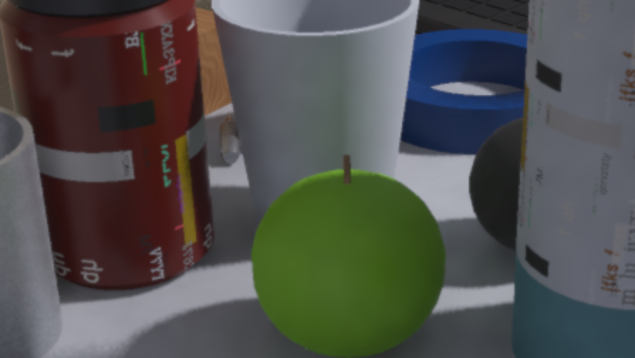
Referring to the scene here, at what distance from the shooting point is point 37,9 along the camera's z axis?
0.45m

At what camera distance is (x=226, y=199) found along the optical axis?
565 mm

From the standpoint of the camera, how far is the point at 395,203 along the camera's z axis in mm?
427

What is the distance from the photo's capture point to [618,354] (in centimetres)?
40.7

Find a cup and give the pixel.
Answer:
(316, 76)

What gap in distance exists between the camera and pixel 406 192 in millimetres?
437

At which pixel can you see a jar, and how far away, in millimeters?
(111, 101), 456 millimeters

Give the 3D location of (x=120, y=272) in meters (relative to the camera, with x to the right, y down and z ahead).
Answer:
(-0.076, 0.036, 0.487)

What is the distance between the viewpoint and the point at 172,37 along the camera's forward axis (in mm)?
460

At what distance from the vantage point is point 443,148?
602 millimetres

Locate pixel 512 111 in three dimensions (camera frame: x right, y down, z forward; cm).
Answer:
(9.2, -3.2, 58.9)

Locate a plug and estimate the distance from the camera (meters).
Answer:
[229, 141], 0.596 meters

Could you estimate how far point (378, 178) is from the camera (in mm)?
439
